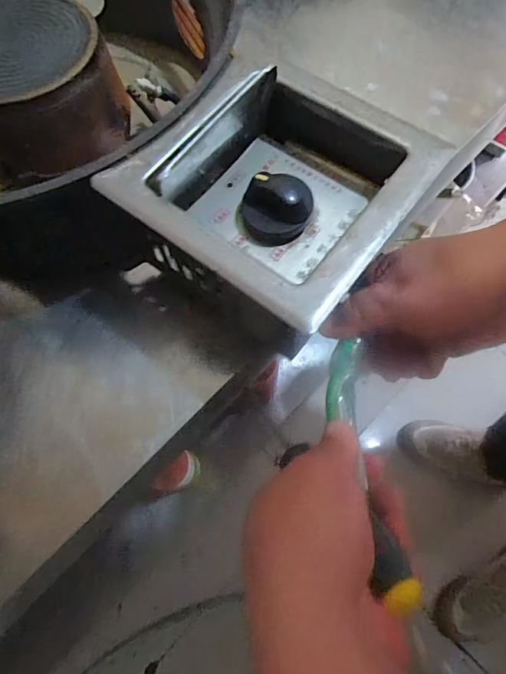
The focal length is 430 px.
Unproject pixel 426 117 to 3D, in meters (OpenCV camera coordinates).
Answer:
(0.155, -0.196, 0.383)

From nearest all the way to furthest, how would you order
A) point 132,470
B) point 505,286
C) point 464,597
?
point 505,286, point 132,470, point 464,597

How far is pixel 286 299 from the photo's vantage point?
0.665 ft

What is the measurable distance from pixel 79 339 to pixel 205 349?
96 millimetres

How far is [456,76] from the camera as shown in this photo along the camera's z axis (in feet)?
1.310

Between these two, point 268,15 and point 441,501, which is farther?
point 441,501

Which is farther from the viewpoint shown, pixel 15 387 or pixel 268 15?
pixel 268 15

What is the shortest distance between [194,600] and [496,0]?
3.434 feet

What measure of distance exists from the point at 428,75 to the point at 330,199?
0.779ft

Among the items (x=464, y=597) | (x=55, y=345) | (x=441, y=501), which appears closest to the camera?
(x=55, y=345)

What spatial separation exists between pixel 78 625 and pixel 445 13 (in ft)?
3.571

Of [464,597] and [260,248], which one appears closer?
[260,248]

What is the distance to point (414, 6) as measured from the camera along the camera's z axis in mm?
434

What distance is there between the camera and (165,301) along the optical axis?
1.101ft

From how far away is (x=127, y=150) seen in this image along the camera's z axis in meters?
0.238

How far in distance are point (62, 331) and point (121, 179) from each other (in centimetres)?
14.7

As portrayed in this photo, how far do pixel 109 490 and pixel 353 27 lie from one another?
18.79 inches

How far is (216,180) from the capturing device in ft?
0.906

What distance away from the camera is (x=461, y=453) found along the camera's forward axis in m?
0.937

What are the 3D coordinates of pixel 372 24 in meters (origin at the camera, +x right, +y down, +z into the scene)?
(0.120, -0.311, 0.428)

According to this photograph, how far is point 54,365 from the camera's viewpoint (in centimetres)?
32.1

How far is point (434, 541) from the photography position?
37.23 inches

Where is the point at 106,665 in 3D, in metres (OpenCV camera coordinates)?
(-0.287, 0.647, 0.843)
